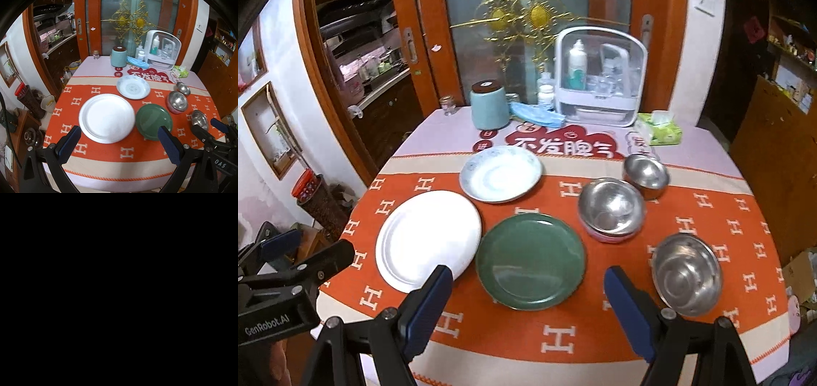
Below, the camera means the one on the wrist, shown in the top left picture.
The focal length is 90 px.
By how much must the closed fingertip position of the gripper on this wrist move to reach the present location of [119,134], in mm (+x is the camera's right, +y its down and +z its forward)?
(3, 90, 193)

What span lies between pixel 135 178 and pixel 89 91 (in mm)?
453

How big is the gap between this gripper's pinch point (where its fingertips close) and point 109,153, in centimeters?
22.1

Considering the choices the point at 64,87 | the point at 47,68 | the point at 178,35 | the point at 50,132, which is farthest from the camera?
the point at 64,87

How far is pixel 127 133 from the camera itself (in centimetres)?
32.2

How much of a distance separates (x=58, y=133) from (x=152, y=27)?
920 mm

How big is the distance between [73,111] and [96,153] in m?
0.216

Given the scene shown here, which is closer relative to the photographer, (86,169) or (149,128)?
(86,169)

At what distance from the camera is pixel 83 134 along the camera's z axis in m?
0.324

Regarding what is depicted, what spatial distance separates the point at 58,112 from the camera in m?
0.372

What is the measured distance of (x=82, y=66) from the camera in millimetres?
610

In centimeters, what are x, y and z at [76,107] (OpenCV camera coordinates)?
(-19.5, 3.4, 39.6)

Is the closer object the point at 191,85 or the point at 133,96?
the point at 133,96

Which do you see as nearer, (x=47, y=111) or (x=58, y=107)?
(x=58, y=107)

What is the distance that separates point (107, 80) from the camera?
522 mm

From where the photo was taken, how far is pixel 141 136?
0.332 m

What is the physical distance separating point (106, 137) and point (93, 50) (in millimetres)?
712

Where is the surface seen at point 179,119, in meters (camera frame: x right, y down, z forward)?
(0.307, 0.094, 0.382)

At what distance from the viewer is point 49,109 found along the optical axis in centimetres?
108.6

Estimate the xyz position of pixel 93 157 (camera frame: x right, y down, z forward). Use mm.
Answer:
(-91, 205, 272)

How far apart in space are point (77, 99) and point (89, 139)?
0.211 meters

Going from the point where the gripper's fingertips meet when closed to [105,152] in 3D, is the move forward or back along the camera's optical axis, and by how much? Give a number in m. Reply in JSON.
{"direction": "forward", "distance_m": 0.158}

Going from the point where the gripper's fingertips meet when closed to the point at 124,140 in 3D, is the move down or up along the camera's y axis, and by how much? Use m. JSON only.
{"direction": "down", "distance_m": 0.114}

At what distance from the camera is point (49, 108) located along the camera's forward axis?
108.9 centimetres

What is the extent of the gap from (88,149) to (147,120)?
0.867 feet

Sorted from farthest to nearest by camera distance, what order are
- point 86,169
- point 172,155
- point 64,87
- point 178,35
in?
point 64,87 > point 178,35 > point 86,169 > point 172,155

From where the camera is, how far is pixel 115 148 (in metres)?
0.301
